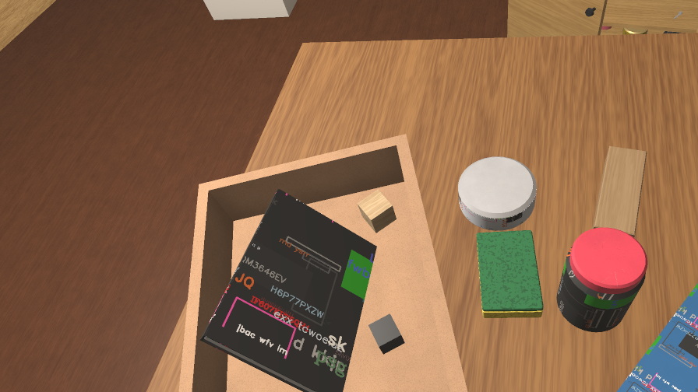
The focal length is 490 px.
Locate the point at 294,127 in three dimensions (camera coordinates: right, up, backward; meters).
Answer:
(-0.082, 0.101, -0.728)

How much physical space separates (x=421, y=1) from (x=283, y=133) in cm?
188.9

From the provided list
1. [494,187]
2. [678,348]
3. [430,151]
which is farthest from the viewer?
[430,151]

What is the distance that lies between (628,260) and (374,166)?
0.289m

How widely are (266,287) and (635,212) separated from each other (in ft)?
1.238

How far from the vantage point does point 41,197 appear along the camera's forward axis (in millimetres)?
2213

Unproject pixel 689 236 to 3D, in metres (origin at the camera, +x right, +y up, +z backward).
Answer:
(0.348, -0.042, -0.501)

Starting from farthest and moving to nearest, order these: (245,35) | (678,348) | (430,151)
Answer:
1. (245,35)
2. (430,151)
3. (678,348)

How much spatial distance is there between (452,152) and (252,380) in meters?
0.363

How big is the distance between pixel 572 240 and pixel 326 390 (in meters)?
0.306

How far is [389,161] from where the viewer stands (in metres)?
0.586

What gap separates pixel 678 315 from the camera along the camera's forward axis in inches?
17.65

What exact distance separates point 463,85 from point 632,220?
0.969 ft

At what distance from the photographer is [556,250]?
1.726 ft

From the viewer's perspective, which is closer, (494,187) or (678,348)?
(678,348)

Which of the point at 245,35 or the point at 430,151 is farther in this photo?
the point at 245,35

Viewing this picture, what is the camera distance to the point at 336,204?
626 millimetres

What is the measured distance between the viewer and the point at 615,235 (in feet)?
1.352

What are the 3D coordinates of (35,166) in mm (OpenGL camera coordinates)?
(-1507, 144, -2355)

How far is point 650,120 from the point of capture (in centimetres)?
58.9

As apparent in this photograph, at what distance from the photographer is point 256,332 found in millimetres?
418

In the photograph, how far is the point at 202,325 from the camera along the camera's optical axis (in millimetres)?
504
